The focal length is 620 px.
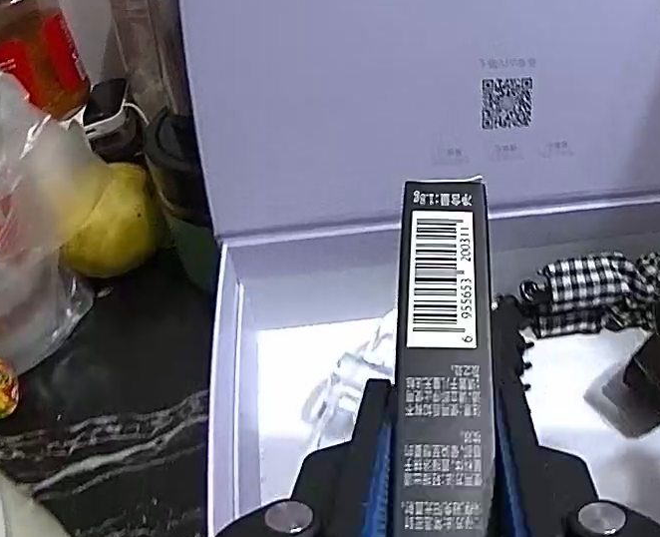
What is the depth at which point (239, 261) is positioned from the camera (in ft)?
0.79

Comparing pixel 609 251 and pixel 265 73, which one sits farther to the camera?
pixel 609 251

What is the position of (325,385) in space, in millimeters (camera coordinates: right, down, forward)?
(-3, 48, 250)

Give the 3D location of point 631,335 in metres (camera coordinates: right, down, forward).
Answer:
(0.133, 0.031, 0.249)

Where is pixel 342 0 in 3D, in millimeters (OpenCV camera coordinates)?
(2, -89, 191)

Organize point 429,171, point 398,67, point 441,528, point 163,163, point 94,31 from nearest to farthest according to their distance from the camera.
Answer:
point 441,528 < point 398,67 < point 429,171 < point 163,163 < point 94,31

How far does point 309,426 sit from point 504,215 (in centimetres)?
11.4

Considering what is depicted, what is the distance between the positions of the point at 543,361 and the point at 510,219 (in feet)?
0.21

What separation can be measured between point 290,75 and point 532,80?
0.09 metres

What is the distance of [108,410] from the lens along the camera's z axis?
0.845ft

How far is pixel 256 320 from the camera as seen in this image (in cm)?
26.4

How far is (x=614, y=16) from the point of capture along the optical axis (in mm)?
191

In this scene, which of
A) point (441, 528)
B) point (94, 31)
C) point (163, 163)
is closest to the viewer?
point (441, 528)

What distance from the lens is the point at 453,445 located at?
0.328 feet

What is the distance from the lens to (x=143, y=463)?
0.24 meters

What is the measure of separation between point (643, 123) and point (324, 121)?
125 mm

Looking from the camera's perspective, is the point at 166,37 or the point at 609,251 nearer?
the point at 166,37

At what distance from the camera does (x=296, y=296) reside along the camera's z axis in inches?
10.11

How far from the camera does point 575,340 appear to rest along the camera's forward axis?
0.825 ft

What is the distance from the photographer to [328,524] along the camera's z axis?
83 millimetres

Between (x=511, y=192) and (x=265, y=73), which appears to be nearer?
(x=265, y=73)

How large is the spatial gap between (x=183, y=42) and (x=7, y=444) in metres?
0.19

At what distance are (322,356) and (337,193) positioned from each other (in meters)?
0.07
